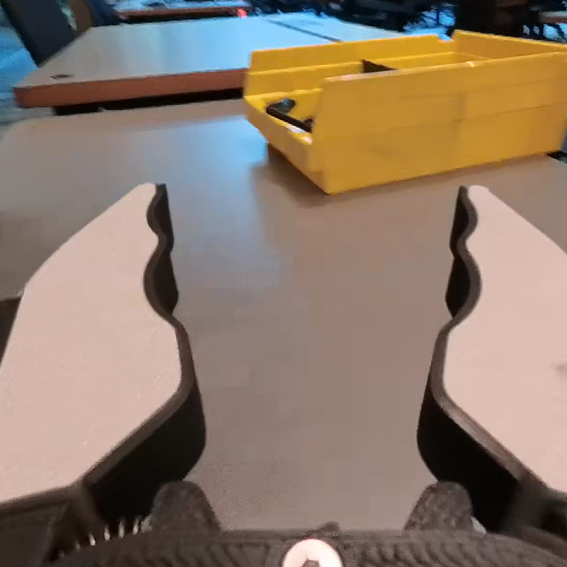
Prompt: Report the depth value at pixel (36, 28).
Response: 119.3 centimetres

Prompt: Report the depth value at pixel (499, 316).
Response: 8.5 centimetres

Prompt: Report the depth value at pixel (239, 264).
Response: 35.4 centimetres

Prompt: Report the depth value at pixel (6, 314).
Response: 8.9 centimetres

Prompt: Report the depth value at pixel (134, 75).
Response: 77.1 centimetres

